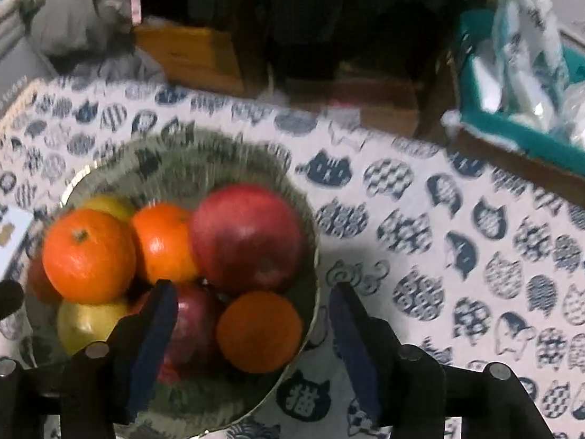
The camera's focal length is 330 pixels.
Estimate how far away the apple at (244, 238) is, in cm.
19.7
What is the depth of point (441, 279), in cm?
19.9
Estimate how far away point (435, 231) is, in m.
0.213
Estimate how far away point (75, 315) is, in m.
0.190
